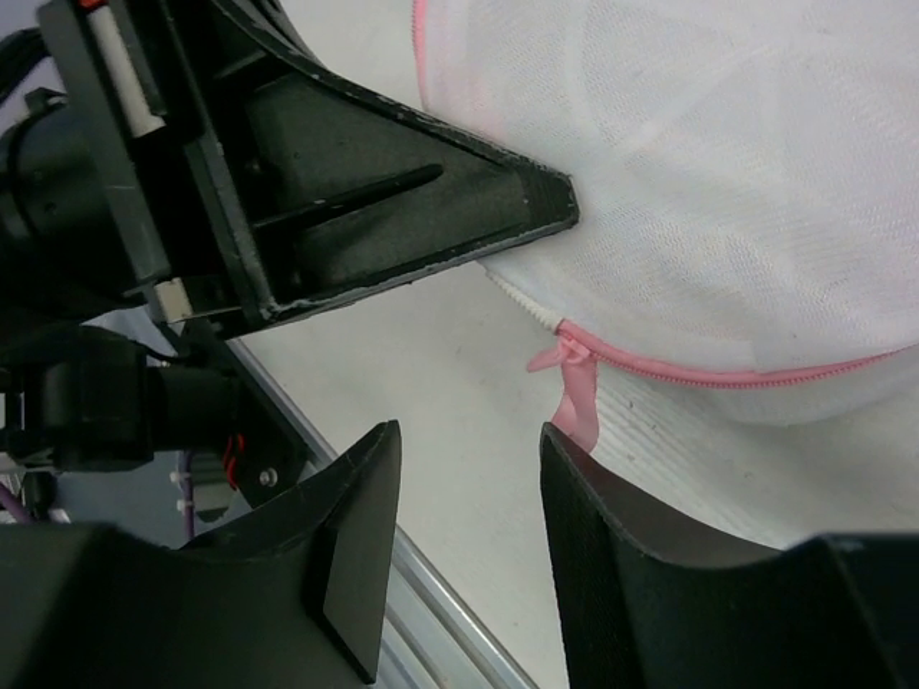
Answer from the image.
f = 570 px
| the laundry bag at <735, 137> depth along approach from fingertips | 3.0 cm. |
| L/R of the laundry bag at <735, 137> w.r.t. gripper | Right. |
